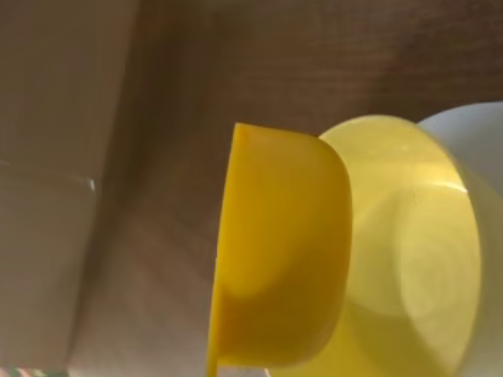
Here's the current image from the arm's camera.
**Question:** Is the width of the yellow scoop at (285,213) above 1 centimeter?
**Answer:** Yep.

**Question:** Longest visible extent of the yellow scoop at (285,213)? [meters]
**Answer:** 0.054 meters.

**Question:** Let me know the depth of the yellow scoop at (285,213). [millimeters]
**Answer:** 99 millimeters.

